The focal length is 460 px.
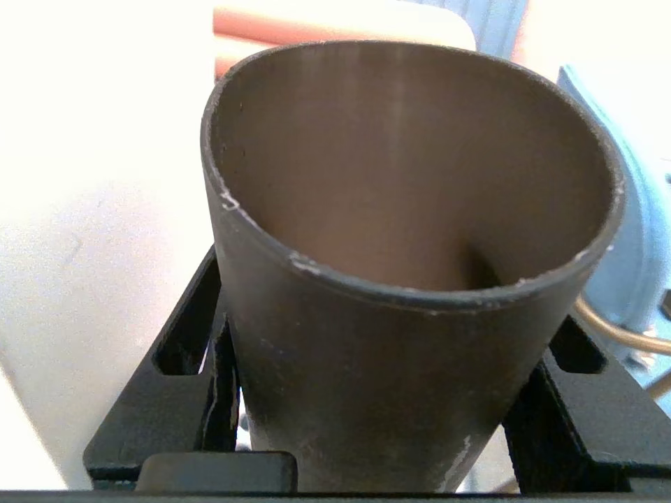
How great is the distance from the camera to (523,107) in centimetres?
10.0

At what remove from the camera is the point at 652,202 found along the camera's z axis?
56.8cm

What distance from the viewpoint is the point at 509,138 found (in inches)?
4.17

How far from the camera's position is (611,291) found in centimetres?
64.3

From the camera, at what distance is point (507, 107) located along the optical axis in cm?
10.4

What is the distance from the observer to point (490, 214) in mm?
115

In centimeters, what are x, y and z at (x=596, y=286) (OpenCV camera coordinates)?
(37.7, 5.1, 67.4)

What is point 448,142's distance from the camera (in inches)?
4.60

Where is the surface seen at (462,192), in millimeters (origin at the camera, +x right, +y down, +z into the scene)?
(33, -15, 120)

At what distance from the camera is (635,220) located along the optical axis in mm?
583

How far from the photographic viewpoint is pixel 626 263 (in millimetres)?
605
